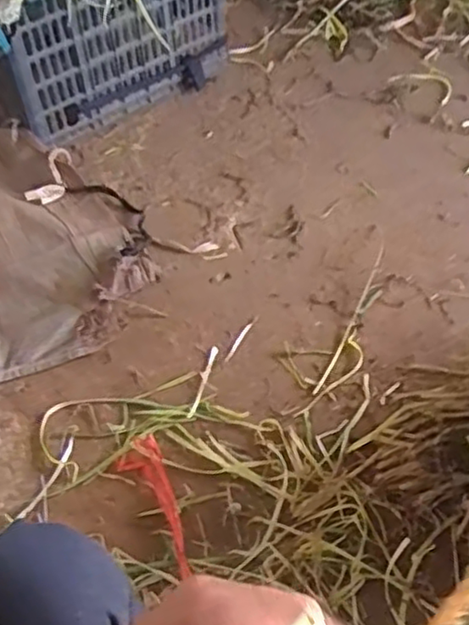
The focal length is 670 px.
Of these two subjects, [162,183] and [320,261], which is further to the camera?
[162,183]

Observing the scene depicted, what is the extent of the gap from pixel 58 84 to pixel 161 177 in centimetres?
26.6

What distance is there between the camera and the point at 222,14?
61.75 inches

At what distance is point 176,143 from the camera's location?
1.407m

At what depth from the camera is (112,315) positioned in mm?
1085

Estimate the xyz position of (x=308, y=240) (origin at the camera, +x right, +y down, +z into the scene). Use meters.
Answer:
(0.126, -0.117, 1.219)

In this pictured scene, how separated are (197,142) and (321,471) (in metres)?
0.779

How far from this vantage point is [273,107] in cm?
151.8

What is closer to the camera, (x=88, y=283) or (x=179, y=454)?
(x=179, y=454)

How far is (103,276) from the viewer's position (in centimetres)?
112.2

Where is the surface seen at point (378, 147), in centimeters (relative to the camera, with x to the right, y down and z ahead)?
(27.5, -30.4, 139.0)

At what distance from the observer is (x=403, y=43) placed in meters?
1.646

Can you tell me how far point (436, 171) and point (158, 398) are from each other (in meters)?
0.702

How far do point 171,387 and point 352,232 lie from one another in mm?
449

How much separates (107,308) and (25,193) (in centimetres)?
35.4

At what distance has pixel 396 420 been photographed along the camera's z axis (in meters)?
0.874

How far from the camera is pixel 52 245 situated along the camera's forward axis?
1.198 m

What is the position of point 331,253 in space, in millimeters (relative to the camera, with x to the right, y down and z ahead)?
(162, -91, 1187)

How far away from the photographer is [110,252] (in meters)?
1.167

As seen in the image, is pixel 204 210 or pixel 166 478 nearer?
pixel 166 478

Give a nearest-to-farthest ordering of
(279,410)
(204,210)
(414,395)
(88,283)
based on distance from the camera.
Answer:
(414,395)
(279,410)
(88,283)
(204,210)

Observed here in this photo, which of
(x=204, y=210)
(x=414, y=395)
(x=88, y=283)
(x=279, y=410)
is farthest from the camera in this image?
(x=204, y=210)

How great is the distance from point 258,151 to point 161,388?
60.9 centimetres
